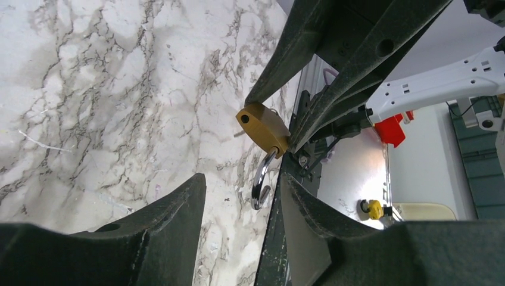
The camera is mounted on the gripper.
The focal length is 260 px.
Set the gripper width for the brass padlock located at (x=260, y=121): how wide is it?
0.036 meters
